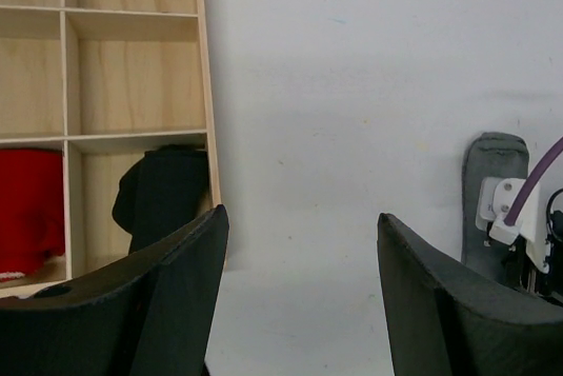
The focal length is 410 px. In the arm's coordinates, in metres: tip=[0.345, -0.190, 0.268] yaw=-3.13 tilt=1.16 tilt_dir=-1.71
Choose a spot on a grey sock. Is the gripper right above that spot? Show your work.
Grey sock: at (499, 155)
Spot straight below the gripper: (221, 254)
Error right in the image ≈ 0.314 m
Error up in the image ≈ 0.126 m
Image right, in the arm's axes = (cos(yaw), sin(yaw)) = (cos(-3.13), sin(-3.13)) = (-1.000, -0.012)
Image up, in the arm's axes = (-sin(yaw), cos(yaw)) = (0.012, -1.000)
Move = error right × image right + error up × image up = 0.314 × (-1.000, -0.012) + 0.126 × (0.012, -1.000) = (-0.312, -0.130) m
Goal = tip + move = (0.345, -0.190) + (-0.312, -0.130) = (0.033, -0.320) m
Length of the move = √((-0.312)² + (-0.130)²) = 0.338 m
Lined up (within 0.02 m)? 0.338 ≥ 0.02, so no
